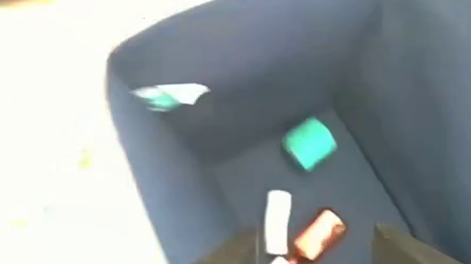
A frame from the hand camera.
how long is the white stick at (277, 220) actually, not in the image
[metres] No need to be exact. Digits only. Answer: 0.09
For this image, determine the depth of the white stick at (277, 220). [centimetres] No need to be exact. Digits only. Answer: 45
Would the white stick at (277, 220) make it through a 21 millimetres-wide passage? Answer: No.
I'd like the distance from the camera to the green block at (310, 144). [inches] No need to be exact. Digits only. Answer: 17
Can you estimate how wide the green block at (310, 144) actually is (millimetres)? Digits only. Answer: 62
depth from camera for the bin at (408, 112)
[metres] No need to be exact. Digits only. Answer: 0.37
